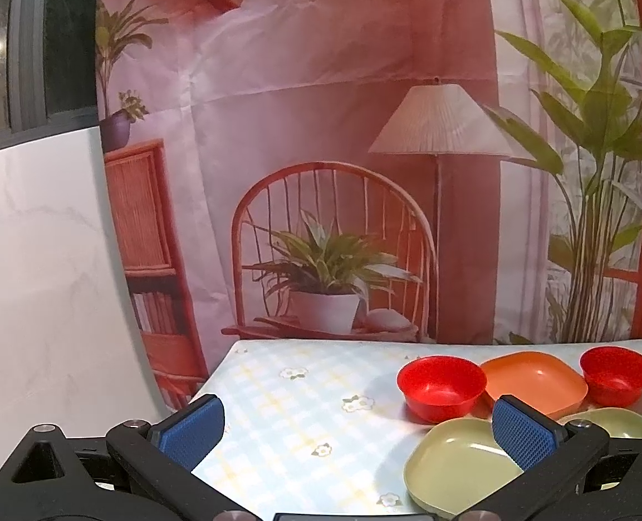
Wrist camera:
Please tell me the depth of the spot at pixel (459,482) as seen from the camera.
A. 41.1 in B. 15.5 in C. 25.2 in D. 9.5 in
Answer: B
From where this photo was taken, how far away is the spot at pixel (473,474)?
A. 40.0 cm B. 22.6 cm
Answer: A
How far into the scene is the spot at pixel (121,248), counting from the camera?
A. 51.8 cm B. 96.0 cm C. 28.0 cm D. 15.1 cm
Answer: B
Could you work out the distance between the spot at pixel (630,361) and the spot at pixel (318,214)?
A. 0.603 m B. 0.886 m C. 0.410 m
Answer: A
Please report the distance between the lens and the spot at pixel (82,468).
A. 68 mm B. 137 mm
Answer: A
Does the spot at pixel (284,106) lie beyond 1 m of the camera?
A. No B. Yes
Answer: A
